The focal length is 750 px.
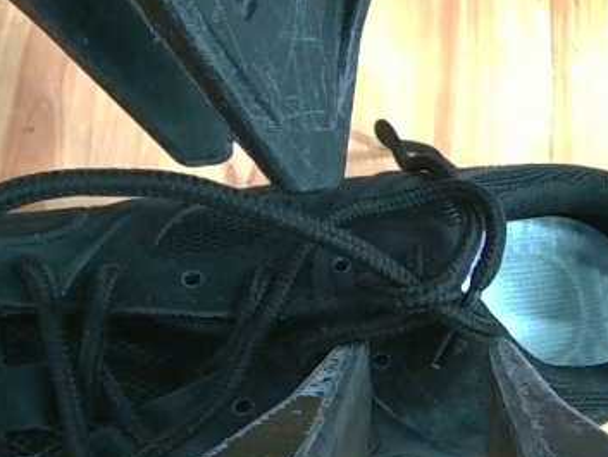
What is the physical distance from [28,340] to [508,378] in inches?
3.67

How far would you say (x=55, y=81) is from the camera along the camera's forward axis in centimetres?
24.4

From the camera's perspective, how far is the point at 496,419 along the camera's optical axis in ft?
0.40

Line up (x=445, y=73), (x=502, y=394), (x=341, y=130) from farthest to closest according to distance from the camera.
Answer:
(x=445, y=73) > (x=341, y=130) > (x=502, y=394)

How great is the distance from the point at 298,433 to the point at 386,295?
0.192 ft

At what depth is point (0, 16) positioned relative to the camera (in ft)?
0.80

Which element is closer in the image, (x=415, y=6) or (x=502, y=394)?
(x=502, y=394)

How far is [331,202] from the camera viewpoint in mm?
170

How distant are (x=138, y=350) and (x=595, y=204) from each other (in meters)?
0.12

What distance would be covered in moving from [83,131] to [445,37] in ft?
0.49

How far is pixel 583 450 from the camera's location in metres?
0.09

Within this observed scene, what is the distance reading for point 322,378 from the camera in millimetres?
118

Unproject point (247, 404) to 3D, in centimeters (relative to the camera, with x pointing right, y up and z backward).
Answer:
(-1.1, -3.7, -15.8)

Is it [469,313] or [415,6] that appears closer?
[469,313]

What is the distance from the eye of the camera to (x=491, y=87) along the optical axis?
314mm

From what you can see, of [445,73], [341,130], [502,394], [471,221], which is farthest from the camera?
[445,73]

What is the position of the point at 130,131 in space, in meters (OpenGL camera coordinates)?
(-0.053, 0.030, -0.249)

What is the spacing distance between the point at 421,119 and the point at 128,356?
17.7 centimetres

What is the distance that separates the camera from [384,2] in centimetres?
30.1

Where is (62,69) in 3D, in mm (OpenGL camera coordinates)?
(-72, 48, -246)

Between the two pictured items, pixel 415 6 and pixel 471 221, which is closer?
pixel 471 221

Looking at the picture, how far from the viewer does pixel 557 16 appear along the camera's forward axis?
1.120ft
